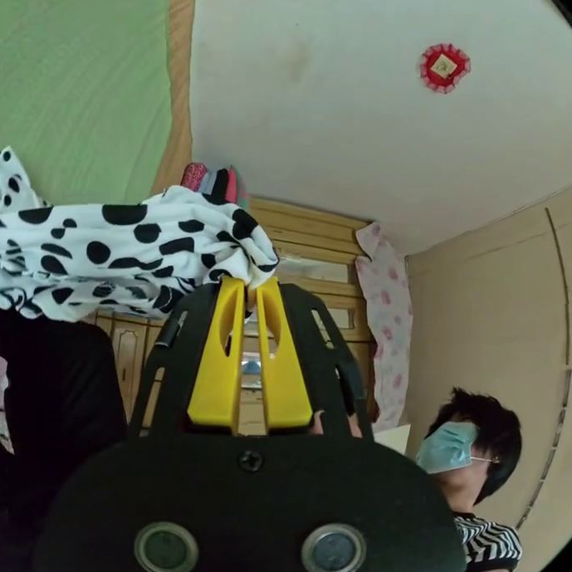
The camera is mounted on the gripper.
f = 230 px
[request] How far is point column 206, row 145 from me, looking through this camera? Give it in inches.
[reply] 51.2
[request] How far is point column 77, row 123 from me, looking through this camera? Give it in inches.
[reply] 8.8
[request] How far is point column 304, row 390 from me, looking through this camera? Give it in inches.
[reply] 2.8
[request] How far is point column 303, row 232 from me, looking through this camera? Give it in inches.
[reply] 79.3
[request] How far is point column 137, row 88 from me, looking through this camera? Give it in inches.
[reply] 15.0
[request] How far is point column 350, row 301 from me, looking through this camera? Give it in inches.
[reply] 81.8
